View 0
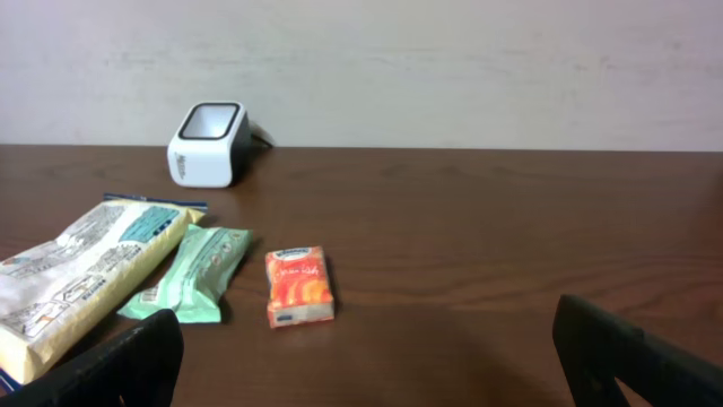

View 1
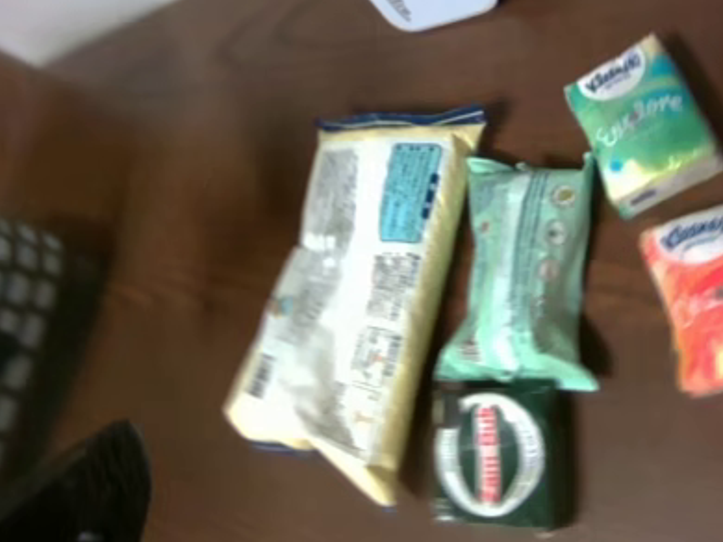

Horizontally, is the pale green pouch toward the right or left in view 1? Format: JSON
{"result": "right"}

